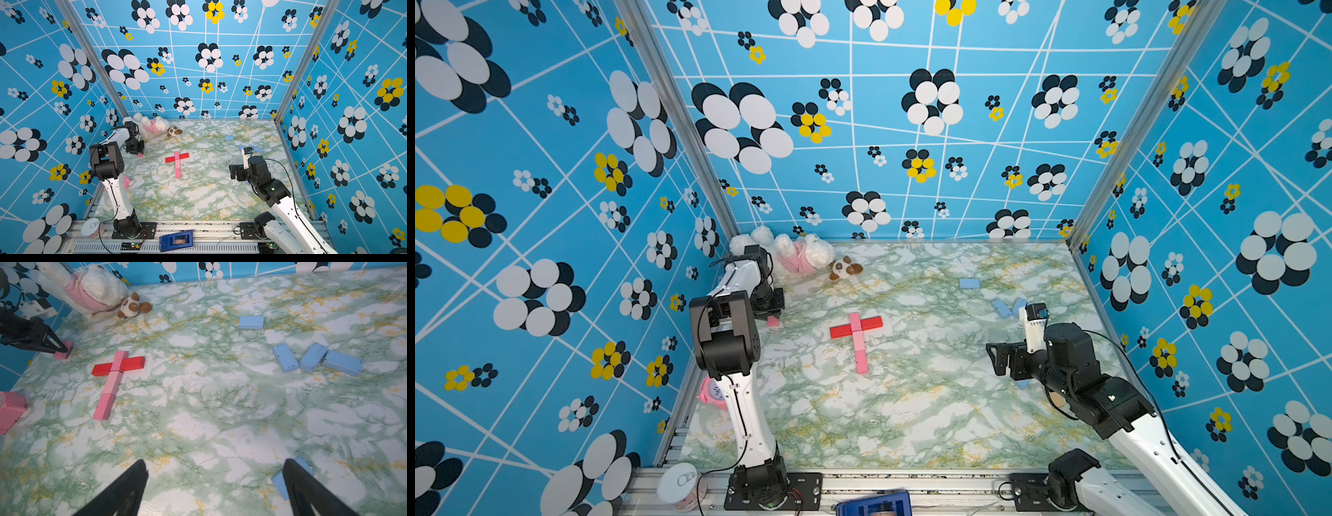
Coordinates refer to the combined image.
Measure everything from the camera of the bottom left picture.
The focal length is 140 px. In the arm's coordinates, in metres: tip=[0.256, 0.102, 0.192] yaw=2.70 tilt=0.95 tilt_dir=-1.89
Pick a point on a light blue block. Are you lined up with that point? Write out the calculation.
Light blue block: pixel (278, 481)
Where the gripper would land if lowered vertically: (228, 465)
Error right in the picture: about 0.078 m
Error up in the picture: about -0.021 m
Picture right, in the arm's axes = (cos(yaw), sin(yaw)) = (cos(2.70), sin(2.70)) = (-0.904, 0.427)
Picture up, in the arm's axes = (-sin(yaw), cos(yaw)) = (-0.427, -0.904)
Move = error right * picture right + error up * picture up = 0.078 * (-0.904, 0.427) + (-0.021) * (-0.427, -0.904) = (-0.062, 0.052) m
New position = tip + move = (0.256, 0.102) + (-0.062, 0.052) = (0.194, 0.154) m
Length of the move = sqrt((-0.062)^2 + 0.052^2) = 0.081 m
Lined up (within 0.02 m)? 0.081 >= 0.02, so no
